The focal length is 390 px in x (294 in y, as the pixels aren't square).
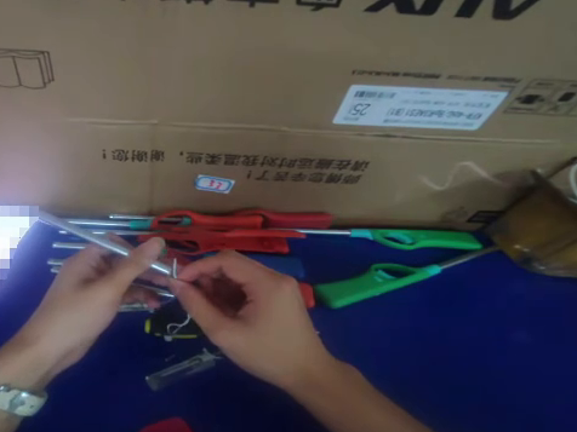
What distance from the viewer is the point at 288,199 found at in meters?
0.48

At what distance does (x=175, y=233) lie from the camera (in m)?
0.42

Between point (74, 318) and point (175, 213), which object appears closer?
point (74, 318)

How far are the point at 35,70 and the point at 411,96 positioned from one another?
0.33 meters

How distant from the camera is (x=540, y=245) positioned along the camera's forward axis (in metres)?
0.55

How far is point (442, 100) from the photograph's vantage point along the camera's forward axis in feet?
1.36

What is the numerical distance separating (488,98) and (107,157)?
0.36 m

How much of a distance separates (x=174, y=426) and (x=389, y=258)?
1.066ft

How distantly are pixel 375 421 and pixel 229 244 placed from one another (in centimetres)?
24.2

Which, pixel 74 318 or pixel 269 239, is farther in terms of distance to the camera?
pixel 269 239

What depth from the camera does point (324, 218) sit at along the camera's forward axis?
0.52m

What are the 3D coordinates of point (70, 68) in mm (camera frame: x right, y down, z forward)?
(-178, -166, 291)

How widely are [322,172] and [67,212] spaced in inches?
12.18

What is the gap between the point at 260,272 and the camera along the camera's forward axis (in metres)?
0.26

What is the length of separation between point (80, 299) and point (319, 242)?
1.009 feet

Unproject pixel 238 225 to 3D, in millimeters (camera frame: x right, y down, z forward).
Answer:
(-58, 15, 463)

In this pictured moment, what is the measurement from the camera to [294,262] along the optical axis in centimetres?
43.8

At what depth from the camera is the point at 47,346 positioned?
0.20 metres

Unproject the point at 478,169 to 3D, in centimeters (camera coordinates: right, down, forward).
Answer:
(19.7, -6.7, 50.9)

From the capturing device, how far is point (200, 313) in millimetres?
252
